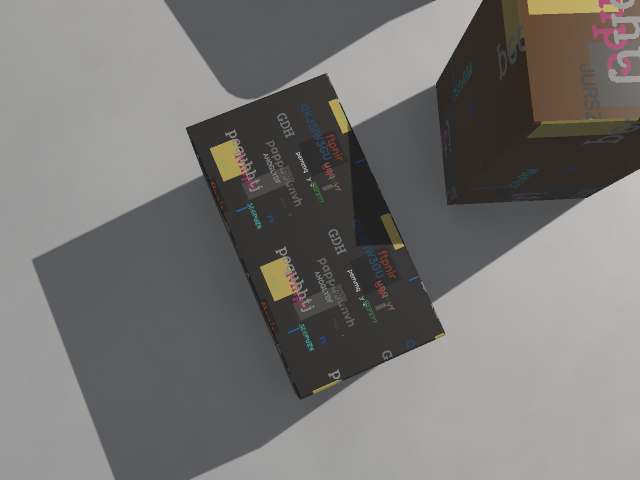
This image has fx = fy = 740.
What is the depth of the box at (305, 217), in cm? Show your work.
Real size ≈ 12.2 cm
Edge pixels: (253, 101), (372, 367)
Apparent size = √((372 - 253)² + (367 - 101)²) = 291 px
Depth = focal length · real size / apparent size = 740 · 12.2 / 291 = 31.0 cm
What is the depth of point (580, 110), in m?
0.263
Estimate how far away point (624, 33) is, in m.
0.269
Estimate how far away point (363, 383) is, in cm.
37.4
